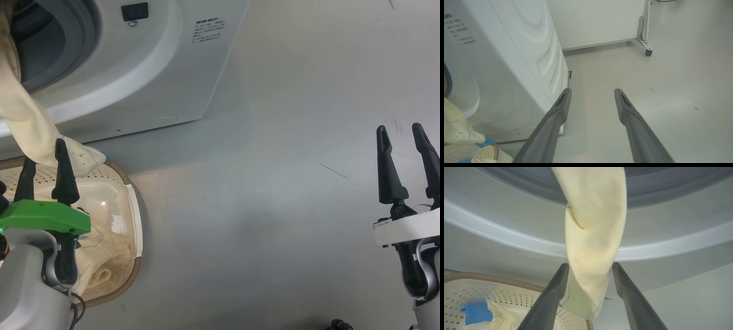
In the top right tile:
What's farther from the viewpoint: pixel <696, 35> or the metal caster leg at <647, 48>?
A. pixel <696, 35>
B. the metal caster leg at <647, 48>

A.

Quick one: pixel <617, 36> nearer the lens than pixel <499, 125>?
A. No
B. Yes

A.

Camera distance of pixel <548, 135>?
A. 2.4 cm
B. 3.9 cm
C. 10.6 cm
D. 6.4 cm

D.

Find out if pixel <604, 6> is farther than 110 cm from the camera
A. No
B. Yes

A.

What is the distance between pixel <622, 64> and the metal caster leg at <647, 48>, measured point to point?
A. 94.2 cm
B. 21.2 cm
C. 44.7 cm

B.

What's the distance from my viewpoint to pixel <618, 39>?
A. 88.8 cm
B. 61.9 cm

A.

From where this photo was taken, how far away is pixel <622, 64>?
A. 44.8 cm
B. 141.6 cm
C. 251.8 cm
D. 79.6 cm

D.

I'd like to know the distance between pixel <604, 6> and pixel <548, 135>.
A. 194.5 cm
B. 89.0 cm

B.

